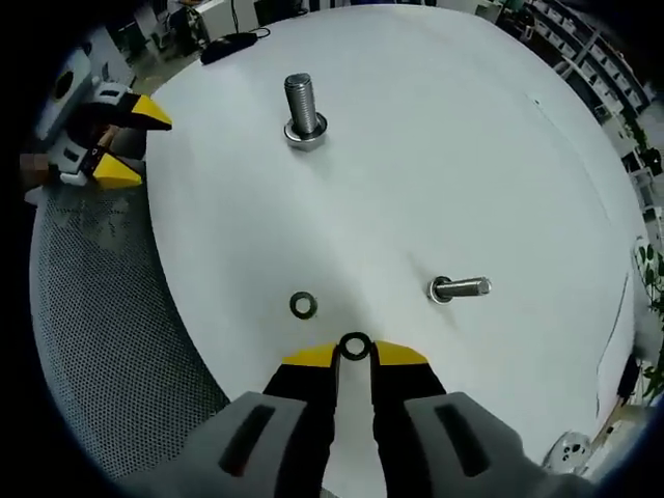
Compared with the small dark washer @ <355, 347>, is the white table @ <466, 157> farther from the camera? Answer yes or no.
Yes.

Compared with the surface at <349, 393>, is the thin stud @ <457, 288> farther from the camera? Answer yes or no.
No.

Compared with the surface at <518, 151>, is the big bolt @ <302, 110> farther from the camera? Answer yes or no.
No.

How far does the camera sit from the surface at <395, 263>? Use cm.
About 15.5cm.

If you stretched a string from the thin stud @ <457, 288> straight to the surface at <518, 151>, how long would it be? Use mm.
About 211mm.

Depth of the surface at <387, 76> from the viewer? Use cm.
About 20.5cm.

